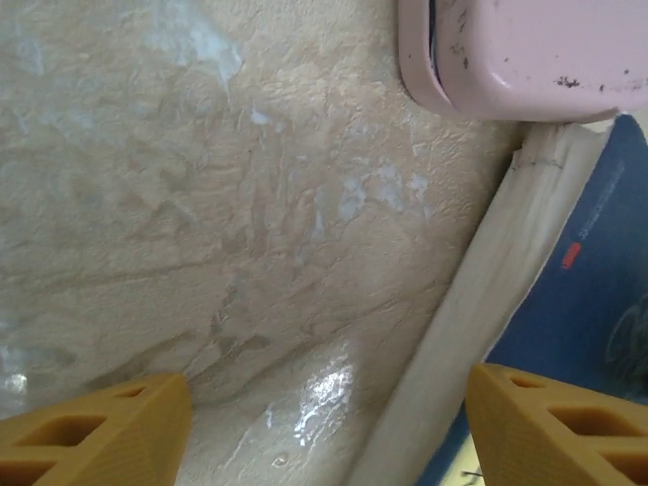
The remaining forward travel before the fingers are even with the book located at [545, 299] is 19 mm.
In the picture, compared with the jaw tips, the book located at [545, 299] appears higher.
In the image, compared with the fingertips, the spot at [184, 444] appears lower.
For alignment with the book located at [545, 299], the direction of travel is right.
